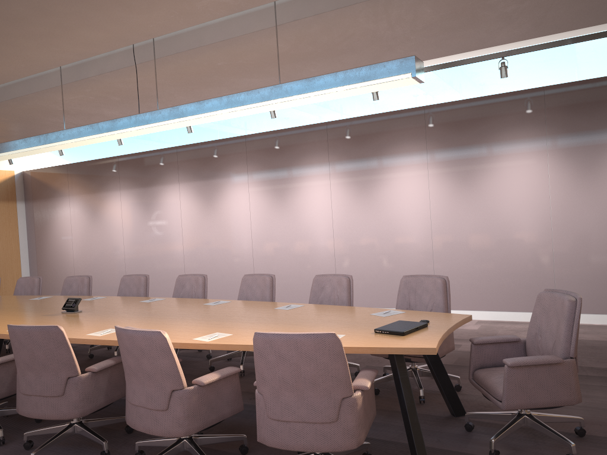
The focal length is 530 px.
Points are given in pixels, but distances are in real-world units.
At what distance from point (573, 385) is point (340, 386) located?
148 cm

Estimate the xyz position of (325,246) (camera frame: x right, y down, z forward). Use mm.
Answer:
(353, 296, 8339)

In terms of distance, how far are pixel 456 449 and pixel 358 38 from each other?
3.39 metres

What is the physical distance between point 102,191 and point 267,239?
410 centimetres

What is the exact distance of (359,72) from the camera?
11.7 feet

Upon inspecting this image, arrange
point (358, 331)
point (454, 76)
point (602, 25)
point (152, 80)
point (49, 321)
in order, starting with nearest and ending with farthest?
point (358, 331) < point (49, 321) < point (152, 80) < point (602, 25) < point (454, 76)

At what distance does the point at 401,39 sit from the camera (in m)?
4.75

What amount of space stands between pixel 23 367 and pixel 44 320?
1.45m

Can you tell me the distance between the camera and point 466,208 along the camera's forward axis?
7261 mm

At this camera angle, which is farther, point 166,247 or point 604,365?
point 166,247

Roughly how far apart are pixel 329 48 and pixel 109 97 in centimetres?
281

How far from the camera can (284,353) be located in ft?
8.85

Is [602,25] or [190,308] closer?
[190,308]

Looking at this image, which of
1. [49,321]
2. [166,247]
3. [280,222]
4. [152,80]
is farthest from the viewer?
[166,247]

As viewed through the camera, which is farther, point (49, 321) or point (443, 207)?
point (443, 207)

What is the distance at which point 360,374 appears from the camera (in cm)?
299

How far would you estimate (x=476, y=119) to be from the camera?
715cm

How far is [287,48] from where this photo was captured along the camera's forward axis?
4.79 meters

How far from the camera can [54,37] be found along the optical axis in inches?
164

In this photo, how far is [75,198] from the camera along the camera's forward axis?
11.2m

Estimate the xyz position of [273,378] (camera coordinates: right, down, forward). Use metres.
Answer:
(-0.16, 0.80, 2.76)

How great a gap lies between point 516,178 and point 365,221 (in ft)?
7.29

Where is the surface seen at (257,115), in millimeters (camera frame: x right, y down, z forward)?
(-808, -1966, 9251)
